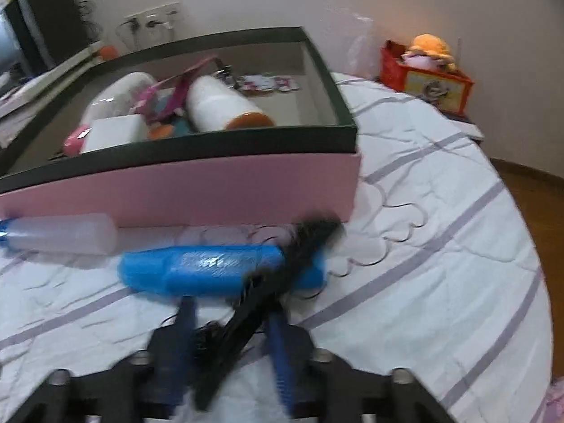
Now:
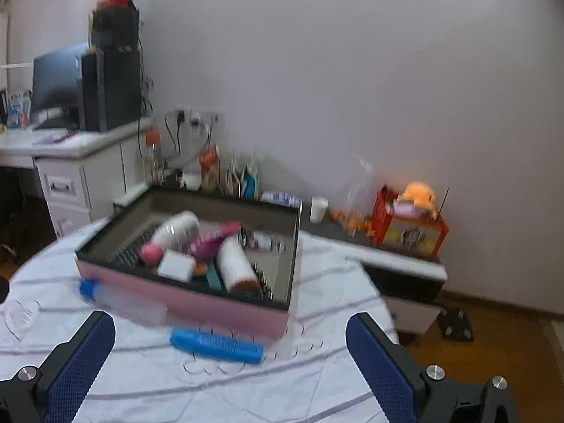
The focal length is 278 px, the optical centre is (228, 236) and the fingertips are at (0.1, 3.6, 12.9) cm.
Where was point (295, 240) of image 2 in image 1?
[316, 63]
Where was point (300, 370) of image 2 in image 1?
[407, 286]
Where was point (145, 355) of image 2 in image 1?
[85, 325]
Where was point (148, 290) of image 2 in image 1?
[78, 196]
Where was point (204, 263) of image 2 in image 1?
[166, 125]
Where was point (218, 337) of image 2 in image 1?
[217, 249]
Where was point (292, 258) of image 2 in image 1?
[321, 80]
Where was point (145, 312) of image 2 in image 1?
[82, 239]
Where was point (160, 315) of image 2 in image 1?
[100, 234]
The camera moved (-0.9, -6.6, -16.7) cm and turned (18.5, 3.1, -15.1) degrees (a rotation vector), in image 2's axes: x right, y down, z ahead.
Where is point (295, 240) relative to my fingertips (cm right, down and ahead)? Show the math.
Match in image 1: (316, 63)
Lens distortion: too large to triangulate
Depth ≈ 38.0 cm
Right of the camera ≈ 9.4 cm
Down from the camera ≈ 0.6 cm
From the fingertips = (right, down, depth) − fingertips = (9.4, 0.6, 38.0) − (0.1, 3.6, 12.9) = (9.3, -3.0, 25.1) cm
If I closed now, would that point be between the fingertips? no
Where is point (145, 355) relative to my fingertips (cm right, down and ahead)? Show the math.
Match in image 1: (85, 325)
Lens distortion: large, but it mostly cancels out here
With the camera's turn undone = (85, 325) rotated by (-18.5, -3.1, 15.1) degrees = (6, 389)
Parallax in x = 6 − 145 = -139 px
Pixels from centre = 6 − 228 = -222 px
Depth = (focal length × move right − pixels from centre × move ahead) ÷ parallax = (278 × (-0.9) − (-222) × (-16.7)) ÷ (-139) = (-250.2 − 3707.4) ÷ (-139) = -3957.6 ÷ (-139) = 28.5 cm
Right of the camera ≈ -9.4 cm
Down from the camera ≈ 13.5 cm
From the fingertips = (right, down, depth) − fingertips = (-9.4, 13.5, 28.5) − (0.1, 3.6, 12.9) = (-9.5, 9.9, 15.6) cm
If I closed now, would that point be between the fingertips? no
